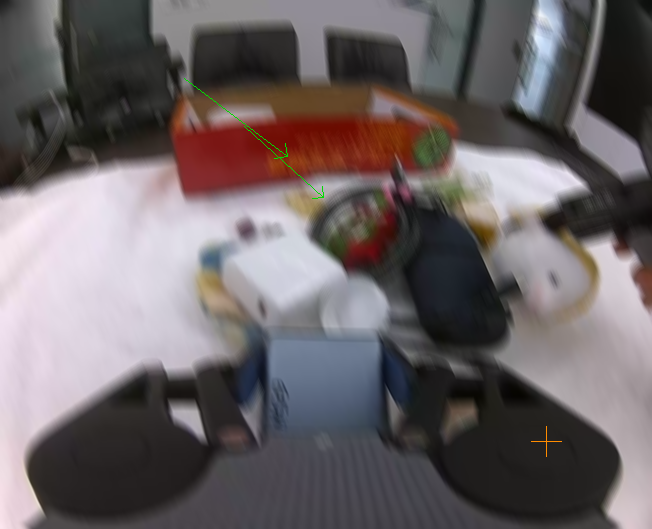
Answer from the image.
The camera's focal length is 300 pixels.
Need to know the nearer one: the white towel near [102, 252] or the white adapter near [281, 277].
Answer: white adapter
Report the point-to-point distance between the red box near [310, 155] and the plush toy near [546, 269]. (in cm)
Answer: 22.6
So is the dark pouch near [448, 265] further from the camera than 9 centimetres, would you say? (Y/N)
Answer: Y
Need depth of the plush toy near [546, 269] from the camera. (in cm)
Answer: 15.1
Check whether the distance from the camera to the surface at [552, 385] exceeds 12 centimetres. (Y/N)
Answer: Y
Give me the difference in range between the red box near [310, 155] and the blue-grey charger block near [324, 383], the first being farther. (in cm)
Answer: 16.7
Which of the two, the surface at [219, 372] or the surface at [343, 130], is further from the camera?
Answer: surface at [343, 130]
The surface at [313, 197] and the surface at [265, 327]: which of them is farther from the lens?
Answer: surface at [313, 197]
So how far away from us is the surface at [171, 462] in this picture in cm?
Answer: 4.5
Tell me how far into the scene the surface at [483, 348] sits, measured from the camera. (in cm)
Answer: 17.6
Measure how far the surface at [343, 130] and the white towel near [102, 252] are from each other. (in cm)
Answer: 24.8
